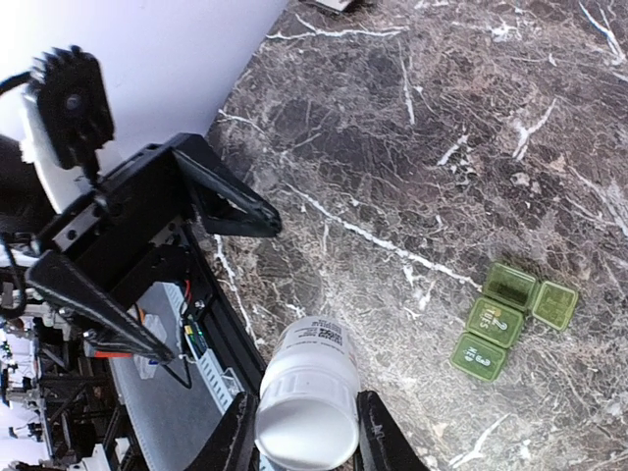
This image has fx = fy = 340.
**depth from camera for the point at column 197, row 445
Use millimeters.**
~459 millimetres

**How far does the point at column 278, row 68 sit from the point at column 361, row 151 in millimeters?**
~237 millimetres

**depth of the point at column 326, row 68
Use millimeters.**
~409 millimetres

**Is the point at column 361, row 151 less than 700 millimetres away from where the picture was taken?**
yes

**what is distance of the point at column 278, row 68 to the camera
Use millimeters.**
~480 millimetres

**Of the two, the point at column 86, row 156 and the point at column 471, row 224, which one is farther back?**
the point at column 471, row 224

